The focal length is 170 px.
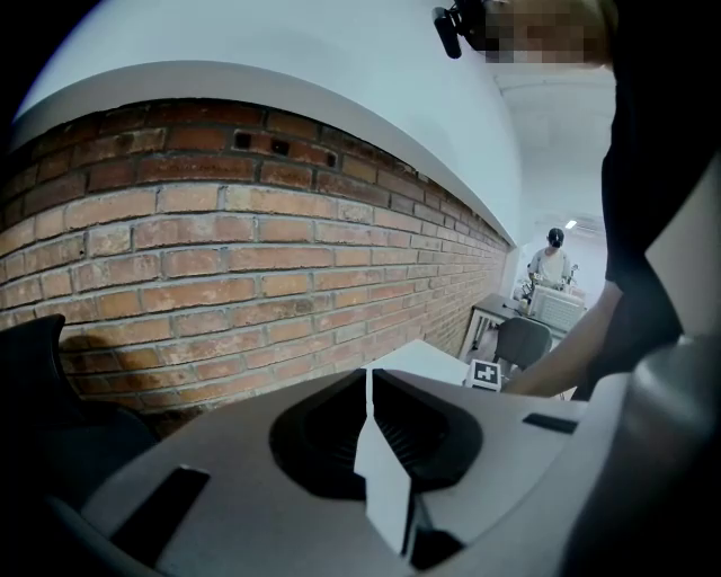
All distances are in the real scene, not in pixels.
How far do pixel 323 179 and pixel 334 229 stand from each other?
0.12 metres

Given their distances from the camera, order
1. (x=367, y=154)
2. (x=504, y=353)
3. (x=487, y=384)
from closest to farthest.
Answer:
(x=487, y=384)
(x=367, y=154)
(x=504, y=353)

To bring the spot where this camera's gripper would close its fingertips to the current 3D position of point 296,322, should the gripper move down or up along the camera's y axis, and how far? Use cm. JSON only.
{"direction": "down", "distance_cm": 3.2}

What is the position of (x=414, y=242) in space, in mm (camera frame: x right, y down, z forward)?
(192, -168, 603)

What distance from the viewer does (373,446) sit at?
31.0 cm

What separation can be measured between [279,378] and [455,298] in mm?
1047

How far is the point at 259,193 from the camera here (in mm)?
277

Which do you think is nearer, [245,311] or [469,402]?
[469,402]

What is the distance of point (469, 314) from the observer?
1.36 meters

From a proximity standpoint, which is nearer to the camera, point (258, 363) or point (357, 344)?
point (258, 363)

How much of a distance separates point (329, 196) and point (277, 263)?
19.4 centimetres

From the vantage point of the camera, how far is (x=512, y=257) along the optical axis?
7.107 feet

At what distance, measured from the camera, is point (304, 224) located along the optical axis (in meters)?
0.35

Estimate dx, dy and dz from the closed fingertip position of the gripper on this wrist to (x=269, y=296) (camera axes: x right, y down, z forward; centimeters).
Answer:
(-20.8, -3.5, 23.4)

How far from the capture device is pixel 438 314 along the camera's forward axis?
2.990 feet

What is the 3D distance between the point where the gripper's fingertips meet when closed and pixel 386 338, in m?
0.56

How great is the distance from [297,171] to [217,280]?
27.3 centimetres

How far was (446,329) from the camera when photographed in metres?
1.07

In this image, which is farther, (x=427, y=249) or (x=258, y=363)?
(x=427, y=249)

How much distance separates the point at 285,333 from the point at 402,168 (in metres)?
0.59

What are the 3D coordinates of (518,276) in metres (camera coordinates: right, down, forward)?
(2.888, -0.215, 2.481)

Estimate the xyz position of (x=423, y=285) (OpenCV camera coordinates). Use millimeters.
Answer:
(266, -11, 718)

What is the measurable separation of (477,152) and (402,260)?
0.56 m

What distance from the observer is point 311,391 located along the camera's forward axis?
0.08m

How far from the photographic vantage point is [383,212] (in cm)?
47.9

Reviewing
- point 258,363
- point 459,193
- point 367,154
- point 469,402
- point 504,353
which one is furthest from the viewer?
point 504,353

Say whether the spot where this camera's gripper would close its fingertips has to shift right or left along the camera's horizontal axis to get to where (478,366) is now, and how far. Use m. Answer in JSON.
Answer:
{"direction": "right", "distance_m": 0.240}
